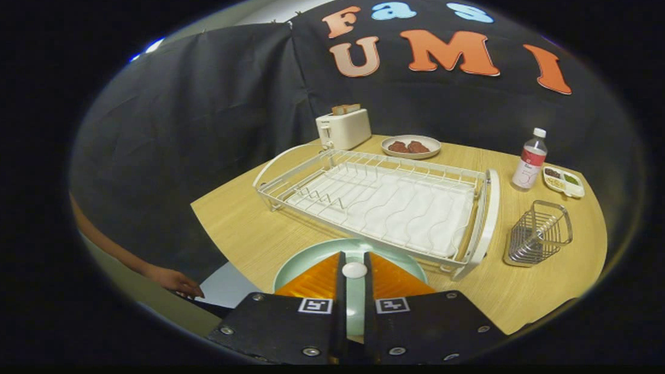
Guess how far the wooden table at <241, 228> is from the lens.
The wooden table at <241, 228> is at a depth of 37.3 centimetres.
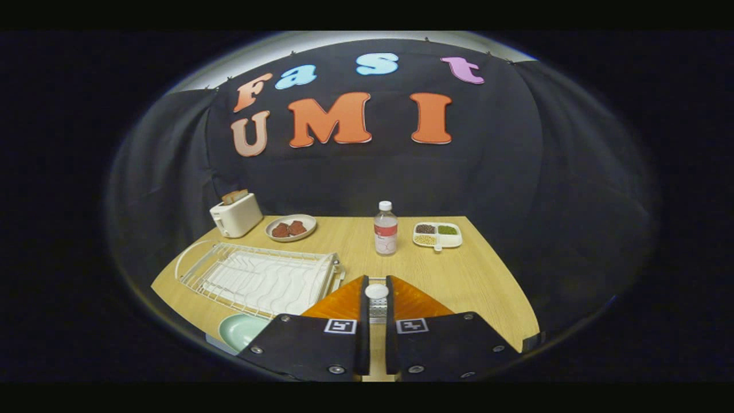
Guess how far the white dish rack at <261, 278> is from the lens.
The white dish rack at <261, 278> is at a depth of 36.3 centimetres.
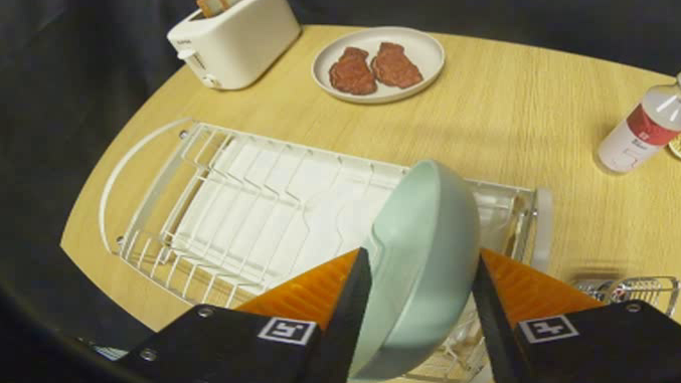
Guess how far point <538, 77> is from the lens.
Point <538, 77> is at a depth of 32.6 centimetres.
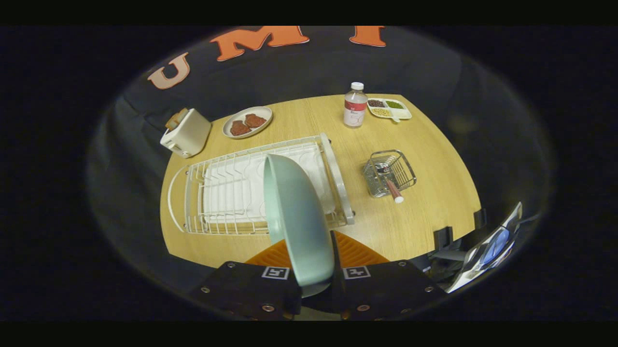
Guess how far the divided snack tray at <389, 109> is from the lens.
The divided snack tray at <389, 109> is at a depth of 40.3 centimetres.
